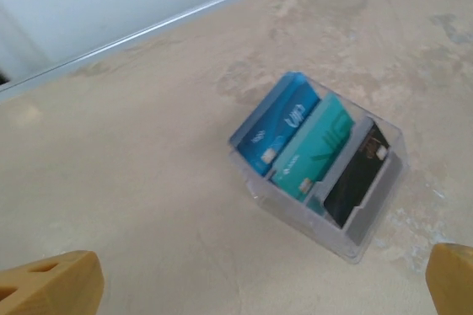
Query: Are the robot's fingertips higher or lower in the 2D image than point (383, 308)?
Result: higher
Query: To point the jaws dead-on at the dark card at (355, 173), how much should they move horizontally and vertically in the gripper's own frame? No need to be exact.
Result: right: 73 millimeters, down: 62 millimeters
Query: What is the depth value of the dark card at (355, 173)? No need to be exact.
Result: approx. 253 millimeters
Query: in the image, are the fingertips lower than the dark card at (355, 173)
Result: yes
